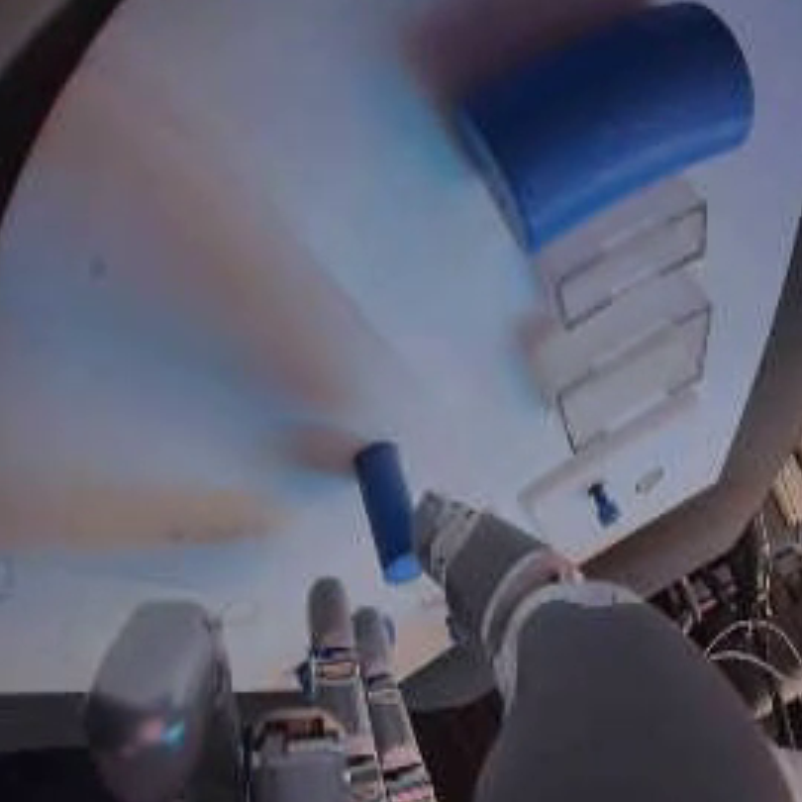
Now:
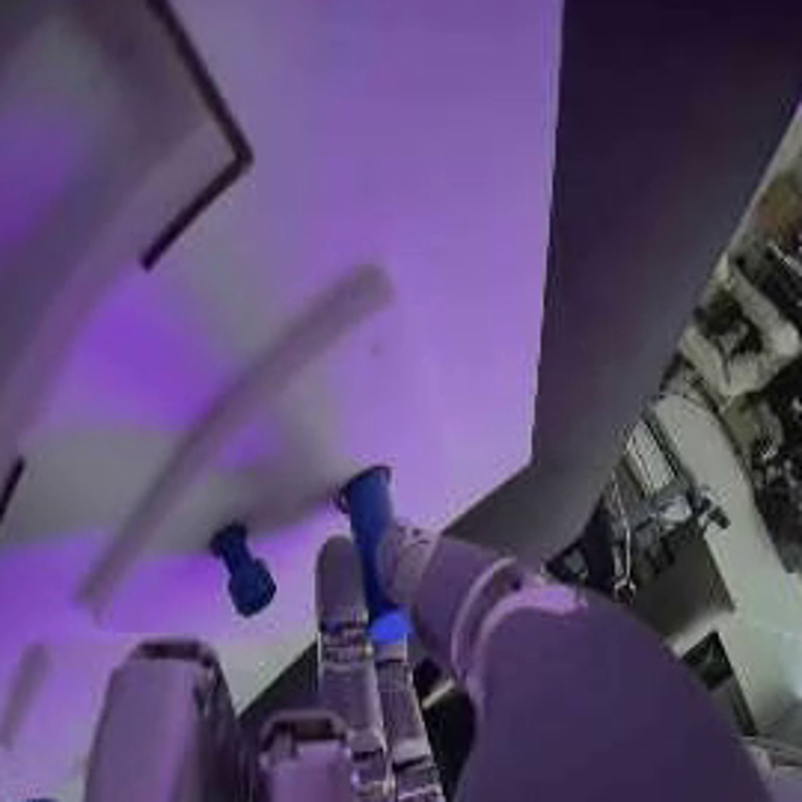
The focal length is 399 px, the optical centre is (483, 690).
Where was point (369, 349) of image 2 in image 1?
[675, 418]
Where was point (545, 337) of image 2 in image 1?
[741, 415]
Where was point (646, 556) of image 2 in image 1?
[784, 585]
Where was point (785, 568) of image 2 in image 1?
out of view
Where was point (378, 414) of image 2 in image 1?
[665, 446]
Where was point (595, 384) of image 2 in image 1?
[762, 437]
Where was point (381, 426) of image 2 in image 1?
[664, 451]
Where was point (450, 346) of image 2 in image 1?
[701, 419]
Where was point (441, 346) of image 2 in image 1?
[698, 419]
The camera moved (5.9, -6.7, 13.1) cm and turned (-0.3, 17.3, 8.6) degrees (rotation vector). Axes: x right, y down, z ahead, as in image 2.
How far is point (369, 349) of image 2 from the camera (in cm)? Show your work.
Match in image 1: (675, 418)
Lens distortion: too large to triangulate
Depth ≈ 8.9 cm
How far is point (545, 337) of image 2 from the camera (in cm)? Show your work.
Match in image 1: (741, 415)
Lens distortion: too large to triangulate
Depth ≈ 13.2 cm
